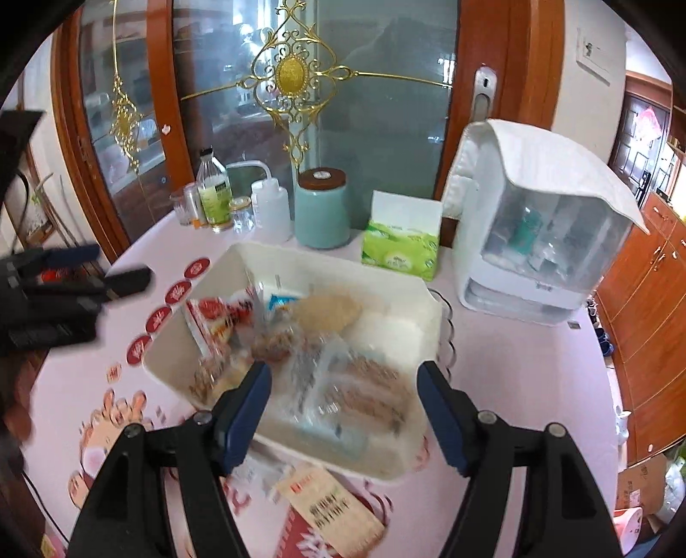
(1) What depth does the camera see the point at column 401, row 436 at (cm)? Just the number.
Solution: 24.6
(2) farther from camera: the point at column 365, row 514 than the point at column 518, row 418? (yes/no)
Solution: No.
(3) Depth estimate for the point at column 259, row 300, please. Answer in cm. Just the number.
Solution: 35.5
(4) I'd like the distance from the camera to the point at column 158, row 248. Answer in cm. Just the number.
Solution: 51.8
